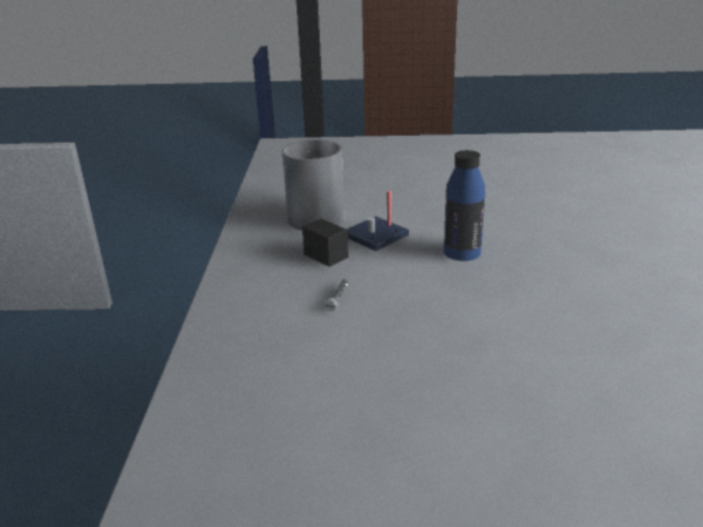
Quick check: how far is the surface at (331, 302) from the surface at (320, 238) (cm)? around 11.3 cm
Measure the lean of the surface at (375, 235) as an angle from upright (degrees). around 85 degrees
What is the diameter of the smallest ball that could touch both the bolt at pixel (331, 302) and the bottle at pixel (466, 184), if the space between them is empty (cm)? around 14.1 cm
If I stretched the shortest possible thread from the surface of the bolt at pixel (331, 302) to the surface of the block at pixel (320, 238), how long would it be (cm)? around 4.9 cm
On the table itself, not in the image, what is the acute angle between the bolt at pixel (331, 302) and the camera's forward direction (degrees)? around 18 degrees
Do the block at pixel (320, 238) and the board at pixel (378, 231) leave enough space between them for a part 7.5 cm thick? no
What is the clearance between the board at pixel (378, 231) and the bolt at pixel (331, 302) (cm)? around 9.4 cm
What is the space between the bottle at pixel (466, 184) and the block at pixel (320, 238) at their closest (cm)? around 12.1 cm
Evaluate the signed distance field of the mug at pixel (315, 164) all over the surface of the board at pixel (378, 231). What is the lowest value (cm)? around 2.6 cm
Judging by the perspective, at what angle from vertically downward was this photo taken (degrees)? around 61 degrees
